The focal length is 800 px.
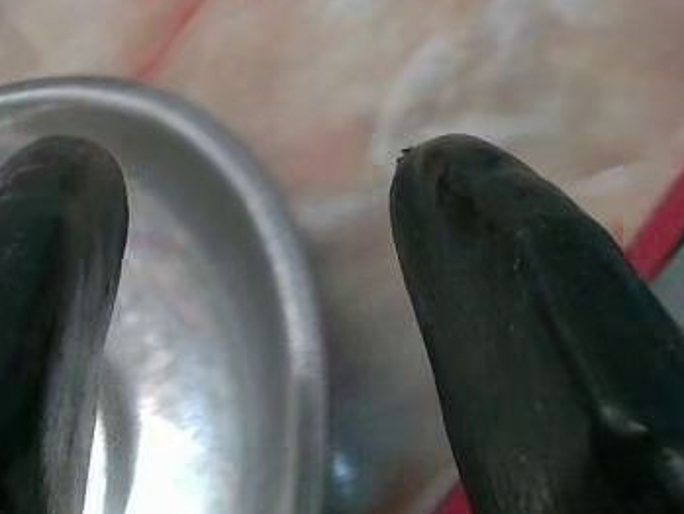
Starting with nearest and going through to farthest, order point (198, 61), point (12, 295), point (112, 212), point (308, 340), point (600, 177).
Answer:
point (12, 295) → point (112, 212) → point (308, 340) → point (600, 177) → point (198, 61)

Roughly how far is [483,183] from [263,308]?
64 millimetres

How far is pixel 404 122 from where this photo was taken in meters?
0.19

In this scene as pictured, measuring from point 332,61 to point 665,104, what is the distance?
0.269ft

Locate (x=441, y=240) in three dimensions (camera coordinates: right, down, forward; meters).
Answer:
(0.010, -0.002, 0.086)

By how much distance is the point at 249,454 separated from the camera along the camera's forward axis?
132 mm

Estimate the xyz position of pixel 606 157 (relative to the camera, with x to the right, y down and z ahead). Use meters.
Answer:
(0.051, -0.019, 0.164)

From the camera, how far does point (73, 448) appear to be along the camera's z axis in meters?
0.07

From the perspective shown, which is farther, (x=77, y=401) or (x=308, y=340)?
(x=308, y=340)

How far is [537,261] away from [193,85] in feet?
0.58

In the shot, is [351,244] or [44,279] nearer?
[44,279]

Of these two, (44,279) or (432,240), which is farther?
(432,240)

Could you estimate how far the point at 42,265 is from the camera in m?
0.06

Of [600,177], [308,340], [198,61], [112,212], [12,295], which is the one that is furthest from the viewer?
[198,61]

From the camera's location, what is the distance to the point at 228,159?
155mm

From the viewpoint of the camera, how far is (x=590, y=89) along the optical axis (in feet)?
0.57

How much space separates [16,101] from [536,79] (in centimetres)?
11.8

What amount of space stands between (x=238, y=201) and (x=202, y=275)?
0.075 ft

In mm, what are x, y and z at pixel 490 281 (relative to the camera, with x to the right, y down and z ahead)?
(13, 2, 74)

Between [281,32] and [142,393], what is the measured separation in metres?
0.12

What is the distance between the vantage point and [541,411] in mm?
64

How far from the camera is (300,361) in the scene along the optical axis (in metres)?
0.12

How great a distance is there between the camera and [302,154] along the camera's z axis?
0.19 m
